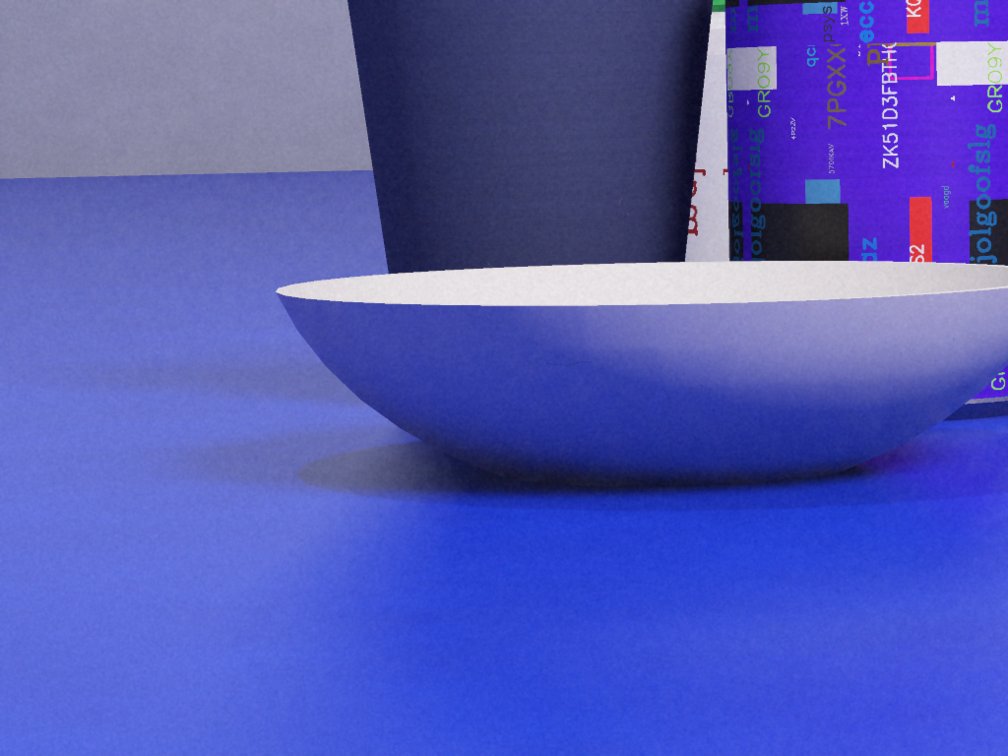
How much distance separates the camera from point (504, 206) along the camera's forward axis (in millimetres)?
826

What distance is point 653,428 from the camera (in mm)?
655

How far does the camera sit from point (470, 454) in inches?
27.04

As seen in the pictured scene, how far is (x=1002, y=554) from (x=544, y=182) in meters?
0.274

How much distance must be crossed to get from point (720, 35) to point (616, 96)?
0.204 meters

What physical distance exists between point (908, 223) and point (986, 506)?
0.166 m

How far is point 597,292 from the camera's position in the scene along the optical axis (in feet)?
2.573

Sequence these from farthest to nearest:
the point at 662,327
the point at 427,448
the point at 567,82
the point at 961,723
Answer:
the point at 567,82 → the point at 427,448 → the point at 662,327 → the point at 961,723

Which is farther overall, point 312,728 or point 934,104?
point 934,104

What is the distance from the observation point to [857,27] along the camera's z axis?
790 mm

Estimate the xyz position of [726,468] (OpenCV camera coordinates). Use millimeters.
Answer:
(42, 17, 670)

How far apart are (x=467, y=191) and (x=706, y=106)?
21.2cm

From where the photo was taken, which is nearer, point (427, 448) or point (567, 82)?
point (427, 448)

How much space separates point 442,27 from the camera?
822 mm

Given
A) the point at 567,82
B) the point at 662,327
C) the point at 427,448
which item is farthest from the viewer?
the point at 567,82

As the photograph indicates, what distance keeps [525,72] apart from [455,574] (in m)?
0.278

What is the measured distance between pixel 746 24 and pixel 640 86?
33 millimetres

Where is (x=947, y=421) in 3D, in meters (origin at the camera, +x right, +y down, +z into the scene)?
(0.100, 0.010, 0.799)

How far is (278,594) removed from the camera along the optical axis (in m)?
0.543

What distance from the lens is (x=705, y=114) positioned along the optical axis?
1.027m

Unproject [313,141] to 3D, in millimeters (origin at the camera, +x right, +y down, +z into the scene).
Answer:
(-205, -255, 3806)

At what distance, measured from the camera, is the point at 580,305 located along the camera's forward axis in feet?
2.086
